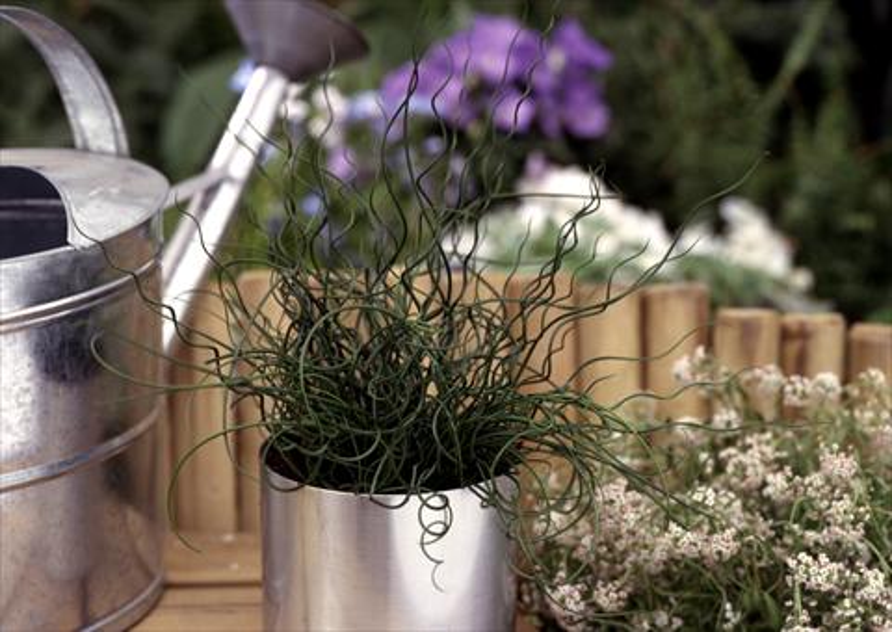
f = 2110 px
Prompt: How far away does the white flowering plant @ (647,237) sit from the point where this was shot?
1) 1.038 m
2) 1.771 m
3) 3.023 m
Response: 2

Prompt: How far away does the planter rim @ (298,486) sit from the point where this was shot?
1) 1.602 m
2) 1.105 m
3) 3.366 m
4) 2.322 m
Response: 2

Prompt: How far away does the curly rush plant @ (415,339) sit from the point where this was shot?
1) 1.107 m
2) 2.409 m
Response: 1

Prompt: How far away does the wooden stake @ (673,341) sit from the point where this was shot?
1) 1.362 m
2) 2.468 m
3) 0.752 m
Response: 1

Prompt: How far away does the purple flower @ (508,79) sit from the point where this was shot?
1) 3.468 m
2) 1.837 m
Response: 2

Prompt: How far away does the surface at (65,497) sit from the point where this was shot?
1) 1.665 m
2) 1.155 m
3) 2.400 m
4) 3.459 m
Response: 2

